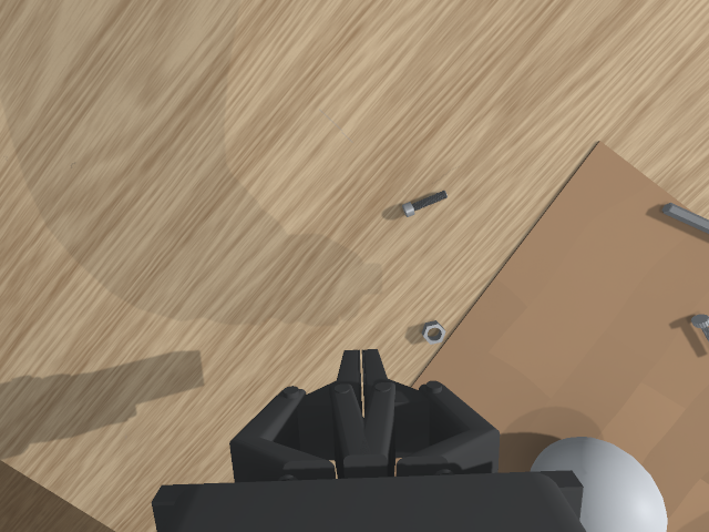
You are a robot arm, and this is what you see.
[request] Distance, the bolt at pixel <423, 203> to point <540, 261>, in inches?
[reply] approximately 2.5 in
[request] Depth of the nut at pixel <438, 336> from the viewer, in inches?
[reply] approximately 8.1 in
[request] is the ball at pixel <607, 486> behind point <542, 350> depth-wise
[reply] no
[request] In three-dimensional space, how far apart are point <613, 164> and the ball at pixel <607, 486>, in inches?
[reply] approximately 5.5 in
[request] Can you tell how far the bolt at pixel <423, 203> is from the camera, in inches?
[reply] approximately 7.3 in
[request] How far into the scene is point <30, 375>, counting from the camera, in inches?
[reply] approximately 8.2 in
